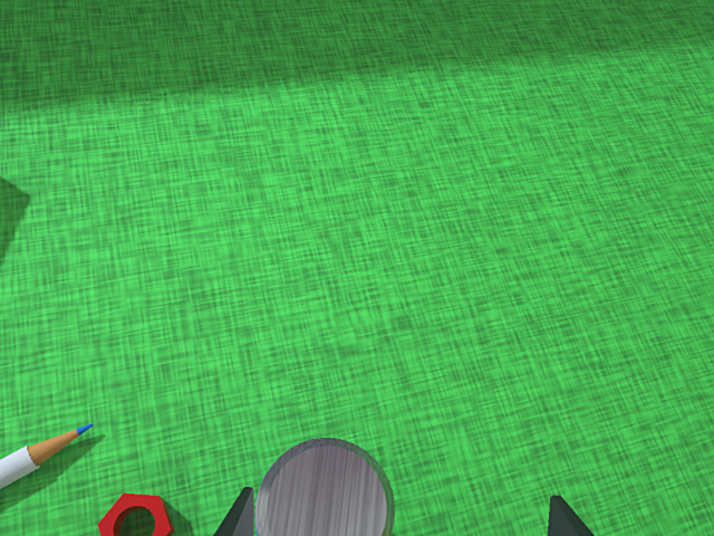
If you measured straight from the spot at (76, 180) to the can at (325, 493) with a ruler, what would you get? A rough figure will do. about 30 cm
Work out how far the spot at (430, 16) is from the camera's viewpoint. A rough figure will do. about 55 cm
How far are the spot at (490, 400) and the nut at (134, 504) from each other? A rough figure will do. about 22 cm
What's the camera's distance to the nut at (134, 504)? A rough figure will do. about 33 cm
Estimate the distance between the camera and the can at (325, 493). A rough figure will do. about 23 cm
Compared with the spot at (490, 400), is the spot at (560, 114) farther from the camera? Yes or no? yes
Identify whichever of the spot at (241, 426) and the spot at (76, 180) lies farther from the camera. the spot at (76, 180)
